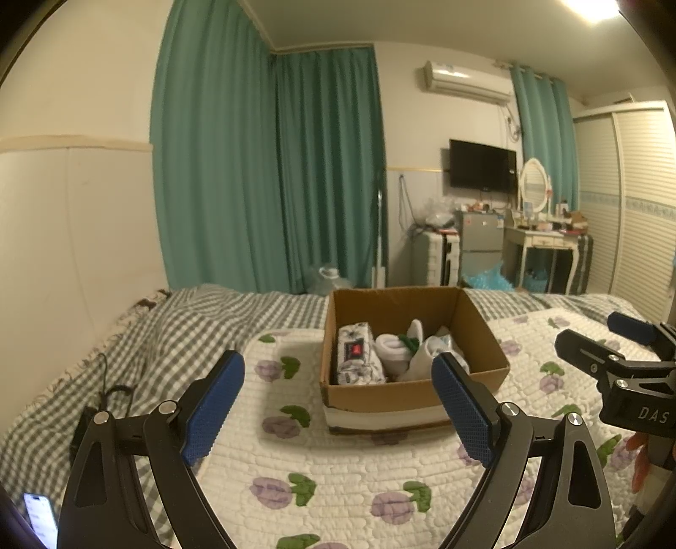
> Please report the distance between the lens and point [477, 395]. Use a full sentence.
Looking through the camera, point [477, 395] is about 7.6cm away.
> What's the depth of the grey checked blanket at [168, 333] in this frame? Use a full sentence.
The range from the camera to the grey checked blanket at [168, 333] is 34.6cm.
> Is an open cardboard box in the frame?
yep
